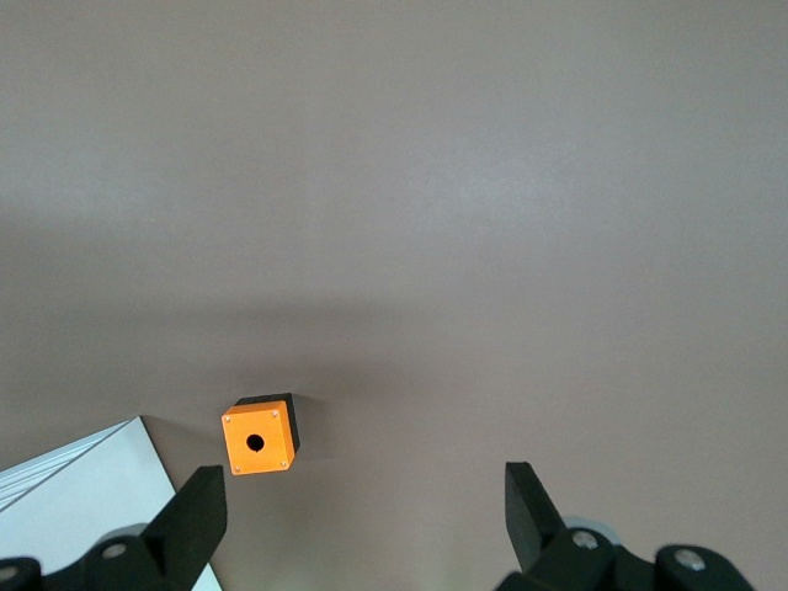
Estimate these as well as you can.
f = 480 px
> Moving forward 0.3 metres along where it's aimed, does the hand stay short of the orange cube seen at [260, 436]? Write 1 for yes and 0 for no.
1
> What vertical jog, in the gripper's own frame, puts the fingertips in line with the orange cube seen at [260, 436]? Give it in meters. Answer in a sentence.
It's 0.154 metres down.
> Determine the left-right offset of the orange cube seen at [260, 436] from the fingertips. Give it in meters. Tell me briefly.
Best guess: 0.150 metres to the left.
